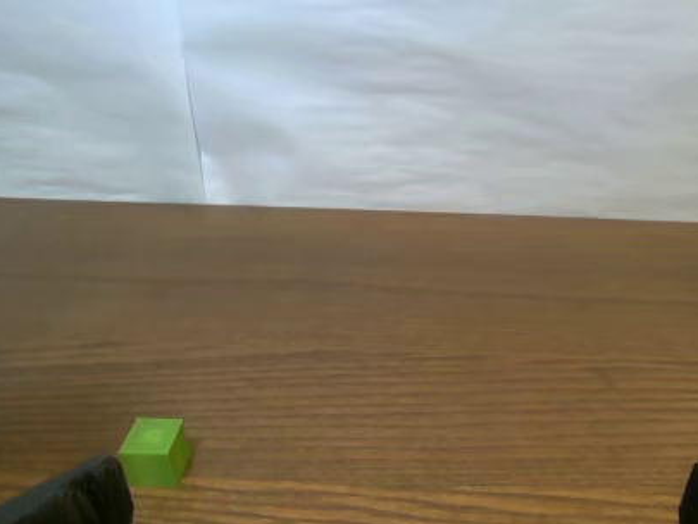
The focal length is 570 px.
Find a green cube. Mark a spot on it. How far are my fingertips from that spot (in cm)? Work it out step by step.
Where the fingertips would meet: at (403, 489), depth: about 9.9 cm
Green cube: at (154, 452), depth: about 29.5 cm
Forward = object depth - fingertip depth = 29.5 - 9.9 = 19.6 cm
Right of the fingertips: about -13.0 cm
Down from the fingertips: about 4.1 cm
Straight-line distance = sqrt(forward^2 + right^2 + down^2) = sqrt(19.6^2 + (-13.0)^2 + 4.1^2) = 23.9 cm
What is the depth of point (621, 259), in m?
0.547
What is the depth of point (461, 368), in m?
0.402
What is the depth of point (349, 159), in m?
0.604
